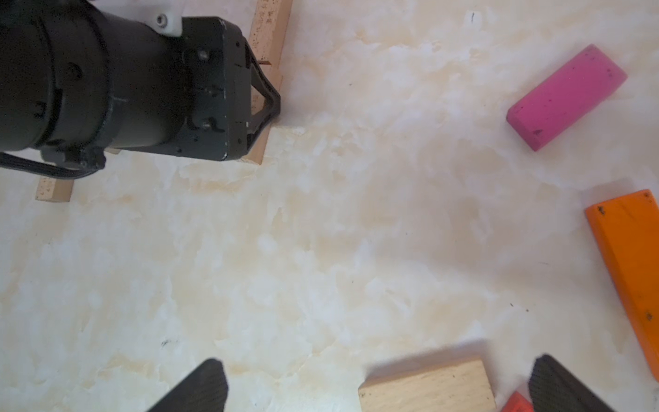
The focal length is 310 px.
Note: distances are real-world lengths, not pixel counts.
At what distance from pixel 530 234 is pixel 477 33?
137 millimetres

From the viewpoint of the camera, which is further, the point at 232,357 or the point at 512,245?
the point at 232,357

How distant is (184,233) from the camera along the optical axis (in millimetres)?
283

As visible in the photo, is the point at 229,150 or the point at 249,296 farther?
the point at 249,296

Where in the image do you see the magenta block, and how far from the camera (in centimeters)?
(565, 95), 16.9 centimeters

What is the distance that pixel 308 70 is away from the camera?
0.26 meters

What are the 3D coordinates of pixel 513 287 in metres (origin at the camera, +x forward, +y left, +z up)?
(0.177, -0.112, -0.046)

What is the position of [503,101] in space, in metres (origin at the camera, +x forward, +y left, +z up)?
(0.196, -0.118, 0.066)

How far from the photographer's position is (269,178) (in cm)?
25.9

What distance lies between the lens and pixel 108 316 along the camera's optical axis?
299mm

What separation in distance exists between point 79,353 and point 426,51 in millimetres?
371

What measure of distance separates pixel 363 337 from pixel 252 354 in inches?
3.35

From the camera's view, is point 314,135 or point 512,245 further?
point 314,135

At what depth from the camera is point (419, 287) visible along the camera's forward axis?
0.654 ft

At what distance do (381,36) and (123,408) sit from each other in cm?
34.1

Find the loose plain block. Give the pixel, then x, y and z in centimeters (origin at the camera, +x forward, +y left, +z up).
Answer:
(427,396), at (17.7, -5.7, -10.2)

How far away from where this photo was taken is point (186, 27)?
153 millimetres

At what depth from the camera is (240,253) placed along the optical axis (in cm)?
25.8

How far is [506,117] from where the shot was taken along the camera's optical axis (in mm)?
191
